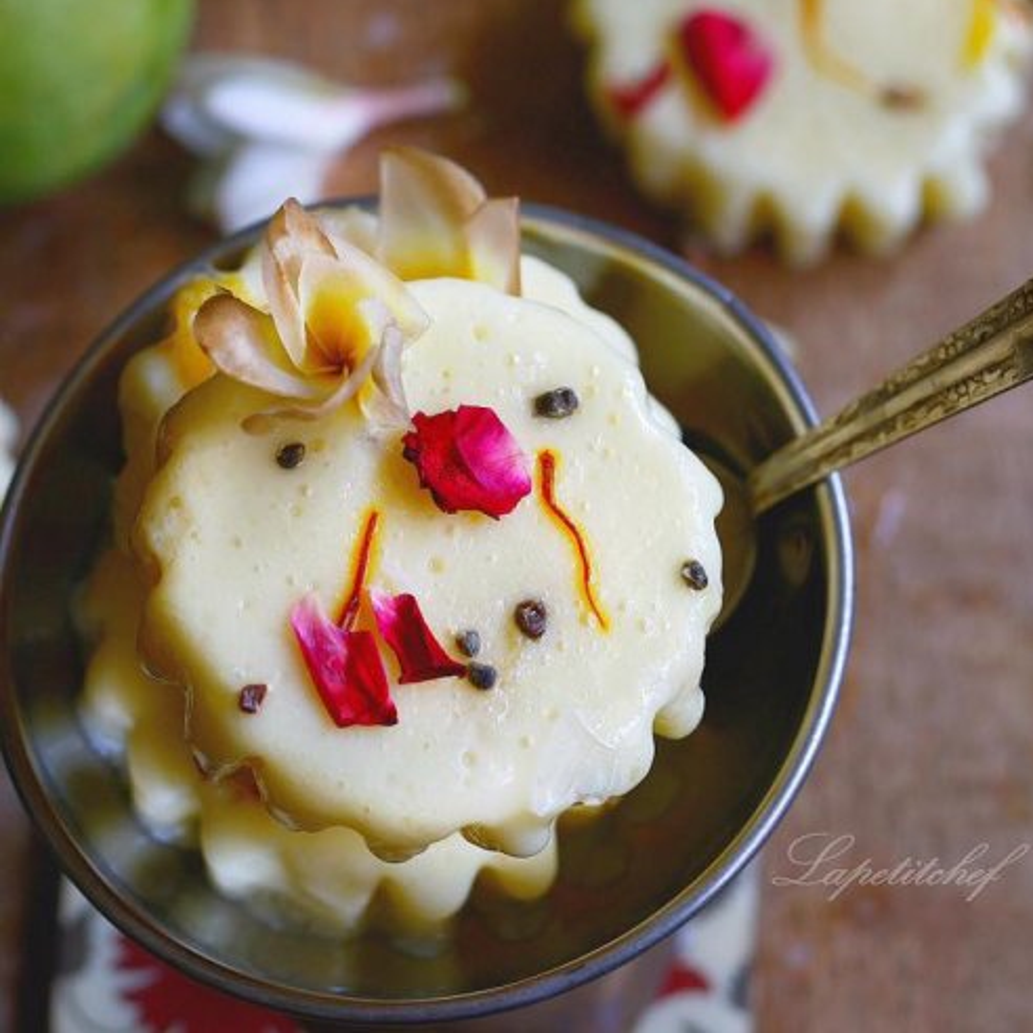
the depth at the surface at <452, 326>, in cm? 26.9
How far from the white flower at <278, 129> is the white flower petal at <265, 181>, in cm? 0.8
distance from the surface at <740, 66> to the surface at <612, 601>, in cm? 13.3
